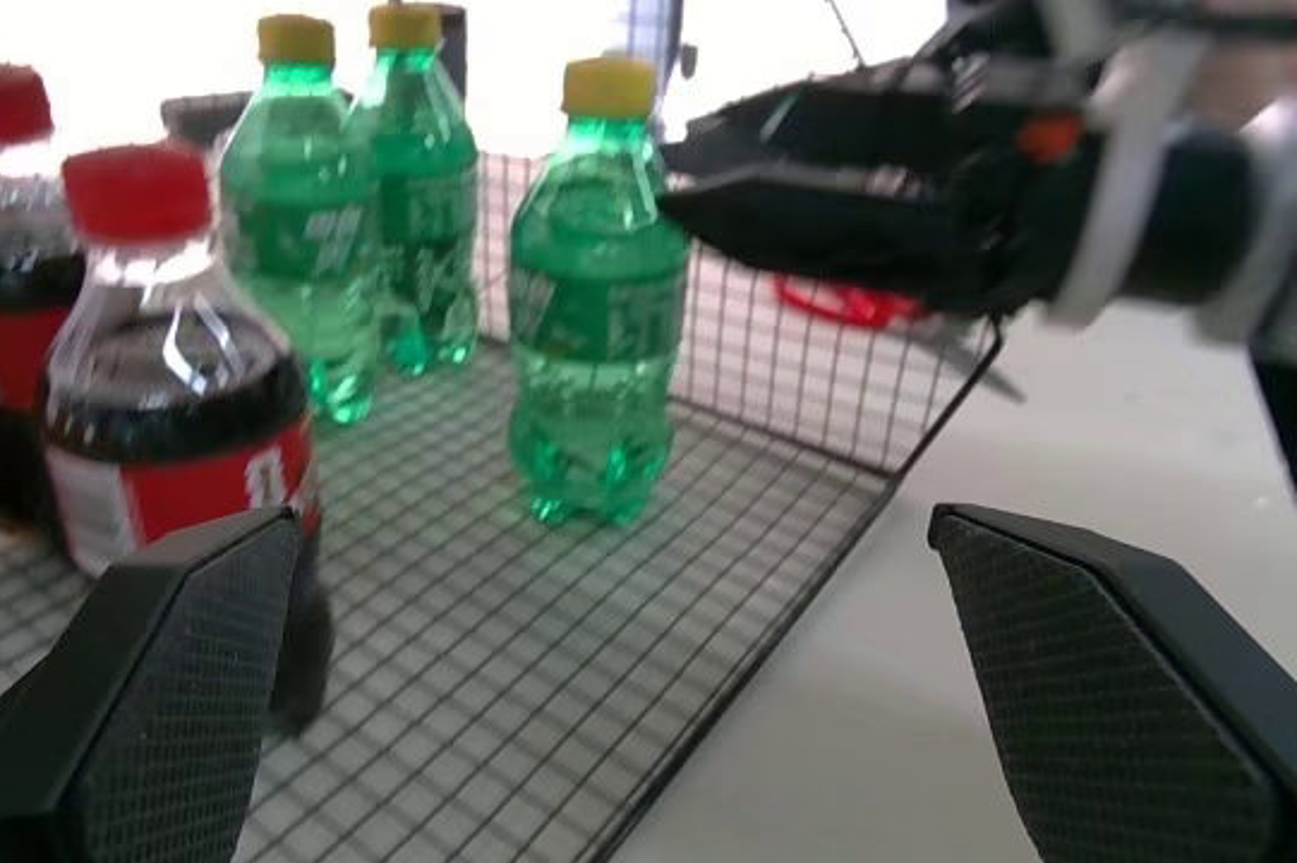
From this vantage point, how far off is the bottle at (595,260), in cm? Just the number.
29.8
What's the minimum gripper opening that fits around the bottle at (595,260), in cm? Just the number.
5.8
Give an estimate of the overall length of the bottle at (595,260). Report lengths in cm. Just the number.
15.7
Work out how far the yellow cap at (399,22) is from the camera's viewpoint. Report lengths in cm. Just the number.
38.4
